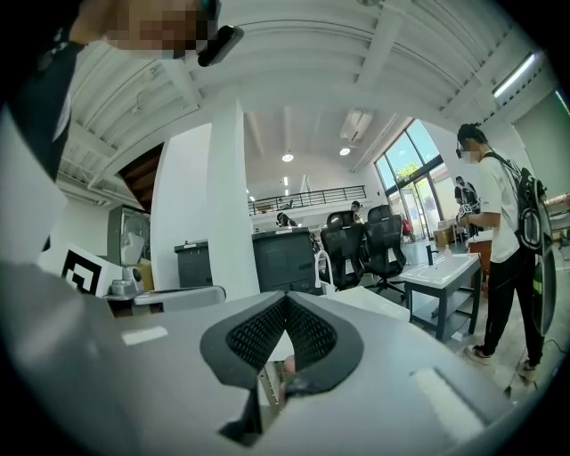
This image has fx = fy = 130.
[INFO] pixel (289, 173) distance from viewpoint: 654.2cm.
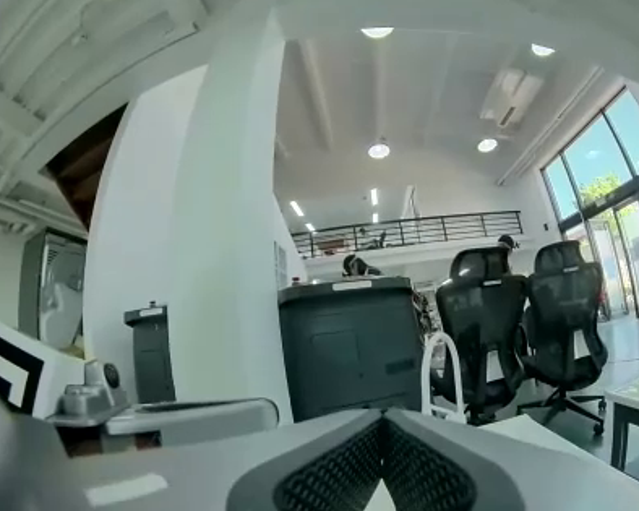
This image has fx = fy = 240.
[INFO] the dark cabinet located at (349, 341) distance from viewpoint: 77.1cm.
